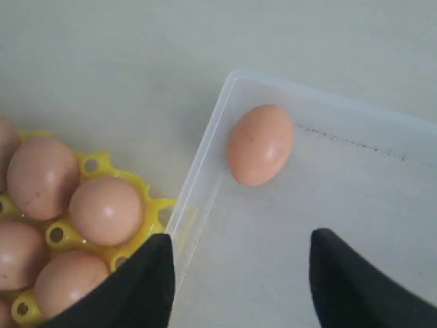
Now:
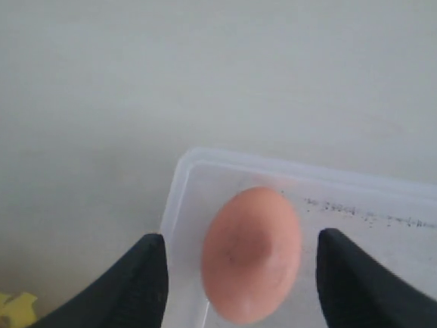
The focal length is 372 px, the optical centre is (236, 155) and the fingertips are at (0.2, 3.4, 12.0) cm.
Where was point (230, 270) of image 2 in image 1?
[247, 148]
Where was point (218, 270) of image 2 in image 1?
[239, 147]
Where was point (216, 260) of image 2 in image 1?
[239, 141]
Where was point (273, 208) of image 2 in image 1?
[279, 117]
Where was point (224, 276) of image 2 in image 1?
[242, 151]
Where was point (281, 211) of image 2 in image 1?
[285, 117]
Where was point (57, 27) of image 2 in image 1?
out of view
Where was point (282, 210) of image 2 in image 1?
[285, 117]
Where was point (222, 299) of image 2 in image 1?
[238, 165]
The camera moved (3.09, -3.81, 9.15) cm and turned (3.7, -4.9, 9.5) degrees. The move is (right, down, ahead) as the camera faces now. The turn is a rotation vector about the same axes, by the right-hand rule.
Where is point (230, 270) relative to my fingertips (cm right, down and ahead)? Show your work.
Same point in image 1: (247, 148)
Lens distortion: small
With the camera's turn undone = (247, 148) rotated by (-3.7, 4.9, -9.5) degrees = (280, 168)
Disparity in y = 168 − 270 = -102 px
Pixels from centre = 168 − 155 = 13 px
Depth = (focal length × move down − pixels from centre × move ahead) ÷ disparity = (372 × (-3.81) − 13 × 9.15) ÷ (-102) = (-1417.32 − 118.95) ÷ (-102) = -1536.27 ÷ (-102) = 15.1 cm
Right of the camera = (x − centre x) × depth ÷ focal length = (230 − 236) × 15.1 ÷ 372 = -0.2 cm
Down from the camera = (y − centre y) × depth ÷ focal length = (270 − 155) × 15.1 ÷ 372 = 4.7 cm
From the fingertips = (right, down, depth) − fingertips = (-0.2, 4.7, 15.1) − (0.2, 3.4, 12.0) = (-0.4, 1.3, 3.1) cm
Would the fingertips close on that exact spot? no
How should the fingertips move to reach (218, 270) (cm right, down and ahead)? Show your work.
Same point in image 1: (239, 147)
Lens distortion: small
With the camera's turn undone = (239, 147) rotated by (-3.7, 4.9, -9.5) degrees = (271, 168)
Disparity in y = 168 − 270 = -102 px
Pixels from centre = 168 − 155 = 13 px
Depth = (focal length × move down − pixels from centre × move ahead) ÷ disparity = (372 × (-3.81) − 13 × 9.15) ÷ (-102) = (-1417.32 − 118.95) ÷ (-102) = -1536.27 ÷ (-102) = 15.1 cm
Right of the camera = (x − centre x) × depth ÷ focal length = (218 − 236) × 15.1 ÷ 372 = -0.7 cm
Down from the camera = (y − centre y) × depth ÷ focal length = (270 − 155) × 15.1 ÷ 372 = 4.7 cm
From the fingertips = (right, down, depth) − fingertips = (-0.7, 4.7, 15.1) − (0.2, 3.4, 12.0) = (-0.9, 1.3, 3.1) cm
Would the fingertips close on that exact spot? no
